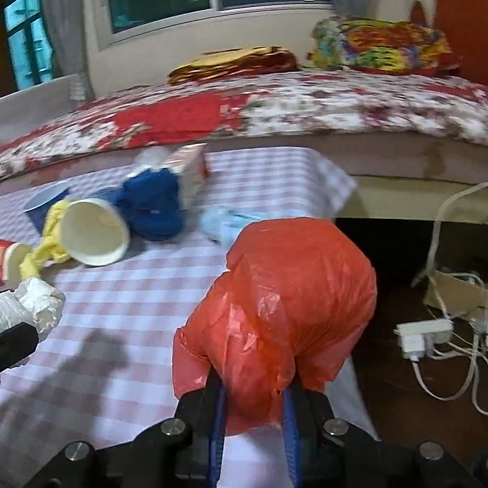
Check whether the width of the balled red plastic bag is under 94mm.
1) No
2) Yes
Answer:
2) Yes
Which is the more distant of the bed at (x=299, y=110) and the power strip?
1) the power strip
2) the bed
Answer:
1) the power strip
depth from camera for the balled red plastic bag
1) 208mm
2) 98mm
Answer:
2) 98mm
